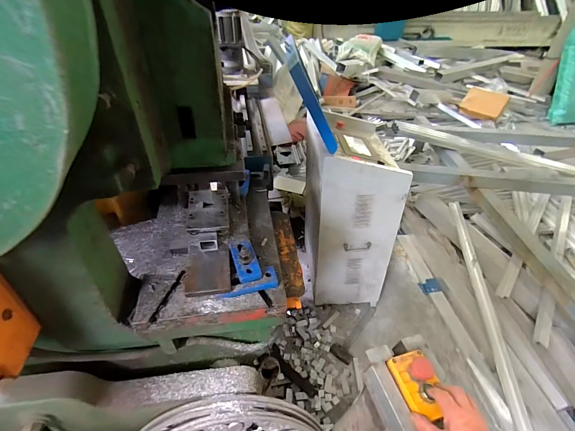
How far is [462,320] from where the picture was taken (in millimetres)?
1496

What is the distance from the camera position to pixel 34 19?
8.53 inches

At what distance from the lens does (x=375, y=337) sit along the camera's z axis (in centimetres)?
145.8

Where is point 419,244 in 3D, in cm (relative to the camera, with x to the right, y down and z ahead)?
(78.2, 17.0, 182.3)

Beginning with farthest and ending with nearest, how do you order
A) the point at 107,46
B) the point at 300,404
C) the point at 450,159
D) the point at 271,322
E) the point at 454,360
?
the point at 450,159, the point at 454,360, the point at 300,404, the point at 271,322, the point at 107,46

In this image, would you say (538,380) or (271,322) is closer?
(271,322)

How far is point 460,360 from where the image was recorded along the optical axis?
139.0cm

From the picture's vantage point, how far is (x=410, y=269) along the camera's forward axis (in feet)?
5.757

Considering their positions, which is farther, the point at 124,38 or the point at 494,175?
the point at 494,175

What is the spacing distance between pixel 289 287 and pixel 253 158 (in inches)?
16.67

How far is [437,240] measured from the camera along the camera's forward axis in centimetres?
184.0

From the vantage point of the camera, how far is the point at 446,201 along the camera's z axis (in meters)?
2.002

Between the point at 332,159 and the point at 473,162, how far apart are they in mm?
1652

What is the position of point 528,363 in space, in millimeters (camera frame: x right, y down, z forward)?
(1011, 625, 1295)

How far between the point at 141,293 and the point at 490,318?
149.5cm

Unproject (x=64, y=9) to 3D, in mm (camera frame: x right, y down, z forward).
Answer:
(-175, -162, 241)

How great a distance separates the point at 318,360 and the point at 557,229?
5.138 feet

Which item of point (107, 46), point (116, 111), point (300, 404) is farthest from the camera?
point (300, 404)

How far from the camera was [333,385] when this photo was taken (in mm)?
1295

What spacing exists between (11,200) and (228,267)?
1.439 ft

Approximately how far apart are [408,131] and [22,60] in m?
2.644

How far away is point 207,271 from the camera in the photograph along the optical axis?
0.690 meters

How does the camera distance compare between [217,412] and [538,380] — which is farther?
[538,380]
